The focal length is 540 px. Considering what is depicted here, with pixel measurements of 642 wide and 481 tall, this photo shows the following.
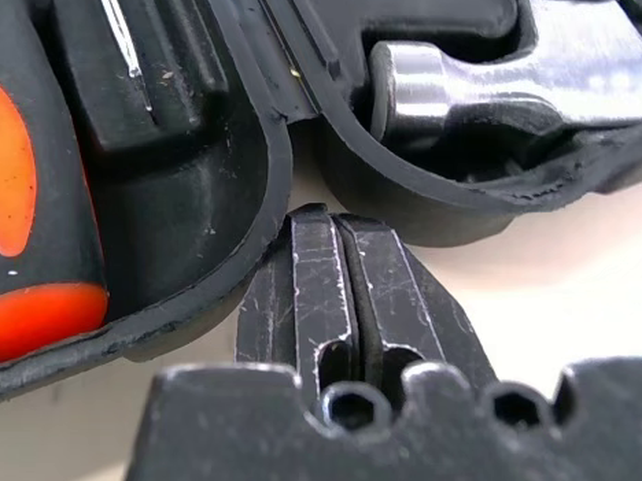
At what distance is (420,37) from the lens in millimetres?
118

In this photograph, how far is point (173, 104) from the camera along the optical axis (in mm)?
105

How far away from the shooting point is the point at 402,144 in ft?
0.363

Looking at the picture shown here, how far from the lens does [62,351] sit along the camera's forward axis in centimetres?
7.1

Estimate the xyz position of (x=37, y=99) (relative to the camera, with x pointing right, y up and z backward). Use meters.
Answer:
(-0.049, 0.024, -0.089)

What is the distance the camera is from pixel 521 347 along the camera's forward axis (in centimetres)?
11.6

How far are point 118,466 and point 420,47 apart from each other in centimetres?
9.8

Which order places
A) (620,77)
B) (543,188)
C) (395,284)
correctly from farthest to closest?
(620,77) → (543,188) → (395,284)

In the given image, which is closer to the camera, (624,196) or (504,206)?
(504,206)

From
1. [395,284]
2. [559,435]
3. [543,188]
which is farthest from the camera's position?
[543,188]

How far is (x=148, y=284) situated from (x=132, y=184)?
2.1 centimetres

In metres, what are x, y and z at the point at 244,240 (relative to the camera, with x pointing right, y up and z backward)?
(-0.012, 0.000, -0.082)

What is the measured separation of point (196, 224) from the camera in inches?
4.11

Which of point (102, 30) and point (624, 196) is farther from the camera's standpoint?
point (624, 196)

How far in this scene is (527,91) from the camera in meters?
0.110

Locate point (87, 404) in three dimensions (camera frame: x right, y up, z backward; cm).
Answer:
(-4.3, -3.0, -9.9)

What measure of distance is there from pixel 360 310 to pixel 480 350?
0.59 inches

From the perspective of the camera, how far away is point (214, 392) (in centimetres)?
4.8

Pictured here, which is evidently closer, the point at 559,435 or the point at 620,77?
the point at 559,435

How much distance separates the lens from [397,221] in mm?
104

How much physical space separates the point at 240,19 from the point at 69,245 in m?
0.055
